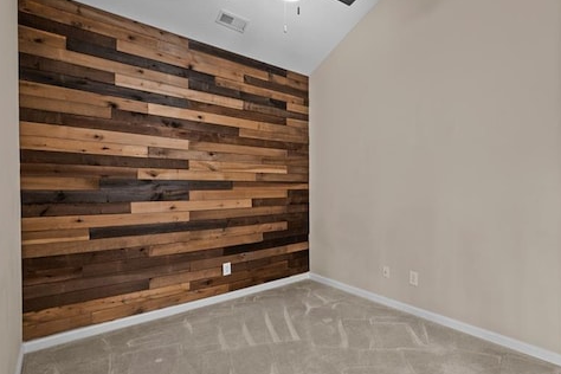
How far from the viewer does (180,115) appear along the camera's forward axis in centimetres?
326

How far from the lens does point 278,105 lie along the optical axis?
13.1 feet

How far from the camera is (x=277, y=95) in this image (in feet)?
13.0

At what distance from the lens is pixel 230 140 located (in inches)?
141

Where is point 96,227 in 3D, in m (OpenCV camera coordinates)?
(-1.53, 0.34, 2.88)

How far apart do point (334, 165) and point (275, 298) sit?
170 cm

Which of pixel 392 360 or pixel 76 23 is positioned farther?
pixel 76 23

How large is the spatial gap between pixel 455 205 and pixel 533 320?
1.01m

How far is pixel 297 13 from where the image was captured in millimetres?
3274

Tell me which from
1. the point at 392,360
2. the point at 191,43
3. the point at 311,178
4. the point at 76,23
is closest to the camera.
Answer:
the point at 392,360

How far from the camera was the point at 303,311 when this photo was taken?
317 cm

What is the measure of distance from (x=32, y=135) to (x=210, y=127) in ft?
4.63

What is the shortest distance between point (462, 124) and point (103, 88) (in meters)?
3.06

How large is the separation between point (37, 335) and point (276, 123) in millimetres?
2942

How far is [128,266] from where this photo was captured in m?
3.03

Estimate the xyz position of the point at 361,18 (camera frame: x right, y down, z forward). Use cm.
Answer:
(91, -186, 349)

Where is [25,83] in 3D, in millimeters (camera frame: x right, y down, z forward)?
(-1881, -773, 2608)

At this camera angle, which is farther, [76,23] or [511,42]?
[76,23]

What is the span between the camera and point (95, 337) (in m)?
2.81

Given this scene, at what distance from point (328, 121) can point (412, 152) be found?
1277mm

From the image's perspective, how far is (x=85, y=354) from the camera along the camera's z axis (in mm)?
2549

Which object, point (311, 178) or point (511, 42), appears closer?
point (511, 42)

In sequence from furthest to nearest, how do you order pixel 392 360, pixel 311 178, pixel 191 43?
pixel 311 178 → pixel 191 43 → pixel 392 360
